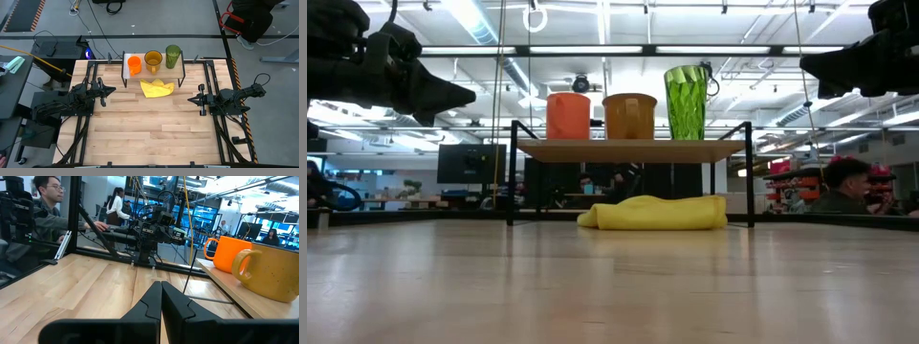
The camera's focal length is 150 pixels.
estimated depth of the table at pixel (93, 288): 48.0 cm
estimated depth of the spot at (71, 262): 62.4 cm
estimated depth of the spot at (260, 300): 27.5 cm
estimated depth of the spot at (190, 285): 66.5 cm
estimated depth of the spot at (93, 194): 473.6 cm
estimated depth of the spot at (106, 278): 56.3 cm
